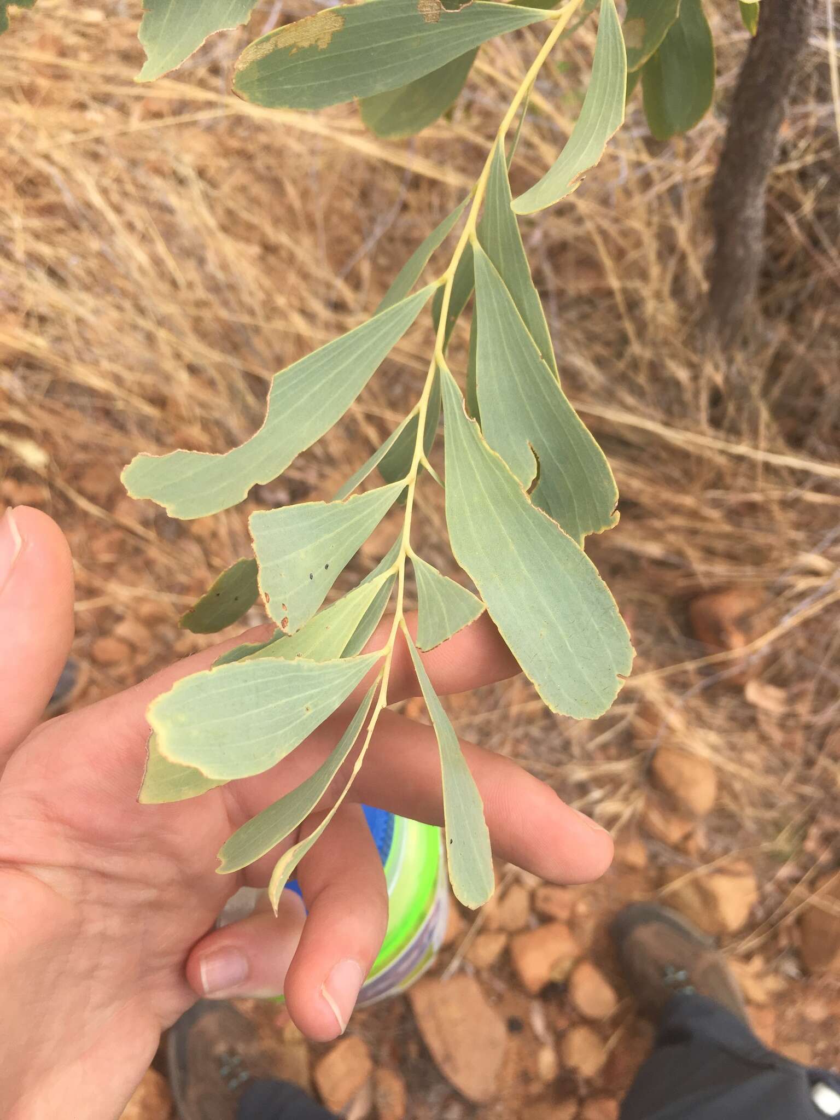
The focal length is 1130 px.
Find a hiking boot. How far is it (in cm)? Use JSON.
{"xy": [671, 960], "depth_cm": 110.7}
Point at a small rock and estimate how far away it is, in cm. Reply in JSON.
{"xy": [460, 1034], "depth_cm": 109.1}
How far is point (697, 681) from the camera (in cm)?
110.1
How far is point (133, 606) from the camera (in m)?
1.16
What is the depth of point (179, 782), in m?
0.47
